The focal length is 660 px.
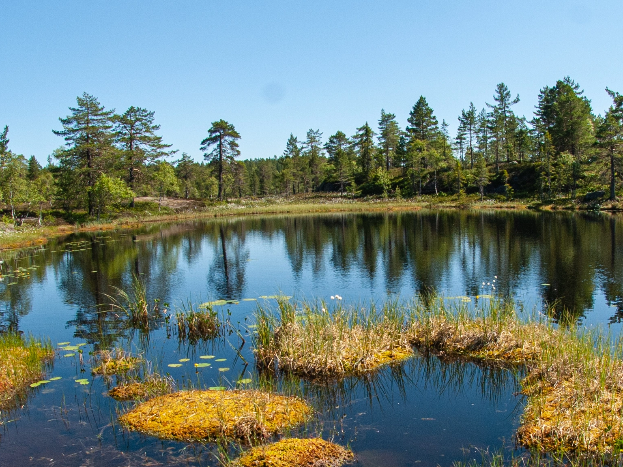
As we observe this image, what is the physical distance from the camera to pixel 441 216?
241ft

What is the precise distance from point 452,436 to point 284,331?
654 centimetres

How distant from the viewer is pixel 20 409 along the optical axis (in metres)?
14.8

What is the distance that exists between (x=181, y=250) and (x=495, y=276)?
2493 centimetres

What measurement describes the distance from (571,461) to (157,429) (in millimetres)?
7711

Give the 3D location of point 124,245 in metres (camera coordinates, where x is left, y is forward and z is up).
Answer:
(14.01, 51.78, -1.27)

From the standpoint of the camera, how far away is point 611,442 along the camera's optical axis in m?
10.8

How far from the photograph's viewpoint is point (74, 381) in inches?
660

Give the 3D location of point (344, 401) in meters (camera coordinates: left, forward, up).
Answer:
(-0.76, 14.42, -3.79)

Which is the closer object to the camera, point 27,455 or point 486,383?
point 27,455

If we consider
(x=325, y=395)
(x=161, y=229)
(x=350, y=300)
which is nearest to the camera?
(x=325, y=395)

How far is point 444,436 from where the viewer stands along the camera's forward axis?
12.0 metres

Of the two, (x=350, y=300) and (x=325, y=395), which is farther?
(x=350, y=300)

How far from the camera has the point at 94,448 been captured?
1221cm

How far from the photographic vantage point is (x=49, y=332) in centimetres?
2290

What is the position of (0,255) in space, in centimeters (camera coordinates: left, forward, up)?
(2041, 4567, -178)

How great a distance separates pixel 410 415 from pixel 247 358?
19.9ft

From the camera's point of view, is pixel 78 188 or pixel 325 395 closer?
pixel 325 395

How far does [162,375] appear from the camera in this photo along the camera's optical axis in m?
16.3

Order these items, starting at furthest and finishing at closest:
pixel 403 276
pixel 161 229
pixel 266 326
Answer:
pixel 161 229
pixel 403 276
pixel 266 326

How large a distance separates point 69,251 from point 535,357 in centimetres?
3957

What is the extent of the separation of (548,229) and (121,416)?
152 ft

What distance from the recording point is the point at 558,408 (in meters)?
12.2
